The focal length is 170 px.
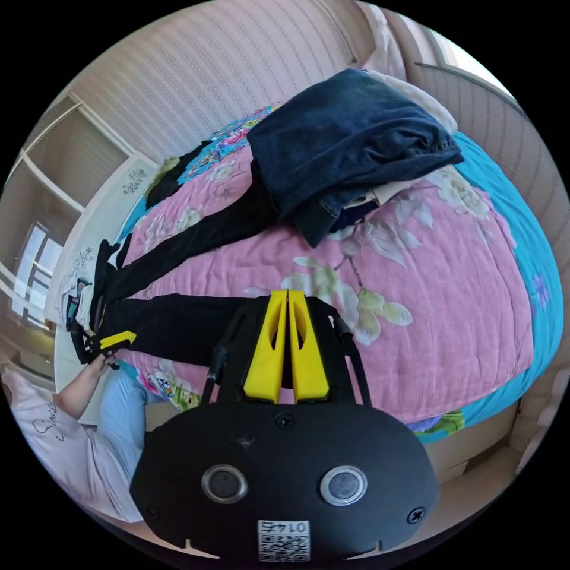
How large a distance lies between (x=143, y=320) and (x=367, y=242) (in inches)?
19.96

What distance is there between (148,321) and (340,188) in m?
0.47

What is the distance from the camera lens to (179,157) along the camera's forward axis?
90.5 cm

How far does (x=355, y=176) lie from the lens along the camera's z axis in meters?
0.15

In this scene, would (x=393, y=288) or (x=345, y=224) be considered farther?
(x=345, y=224)

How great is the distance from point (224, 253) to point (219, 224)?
0.278ft

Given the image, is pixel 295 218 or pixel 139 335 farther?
pixel 139 335

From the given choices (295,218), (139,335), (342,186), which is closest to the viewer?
(342,186)

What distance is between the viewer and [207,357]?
0.23 m

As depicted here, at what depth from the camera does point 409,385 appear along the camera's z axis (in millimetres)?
124

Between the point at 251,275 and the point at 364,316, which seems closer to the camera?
the point at 364,316

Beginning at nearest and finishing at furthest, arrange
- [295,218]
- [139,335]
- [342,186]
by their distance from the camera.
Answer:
[342,186]
[295,218]
[139,335]

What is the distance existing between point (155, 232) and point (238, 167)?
0.43m

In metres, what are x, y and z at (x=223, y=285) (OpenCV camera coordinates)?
(-0.102, -0.008, 0.261)

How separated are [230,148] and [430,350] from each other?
0.95 meters

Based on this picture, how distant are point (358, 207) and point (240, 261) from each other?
19.5 centimetres

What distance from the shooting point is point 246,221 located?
279 millimetres

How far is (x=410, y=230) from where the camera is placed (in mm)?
178

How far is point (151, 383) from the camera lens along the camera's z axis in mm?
291

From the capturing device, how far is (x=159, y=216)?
1.888 feet

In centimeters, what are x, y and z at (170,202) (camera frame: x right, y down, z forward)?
(-51.0, -38.8, 57.1)

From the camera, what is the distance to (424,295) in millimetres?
148

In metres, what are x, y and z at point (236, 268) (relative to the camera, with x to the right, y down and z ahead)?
(-0.081, -0.036, 0.264)
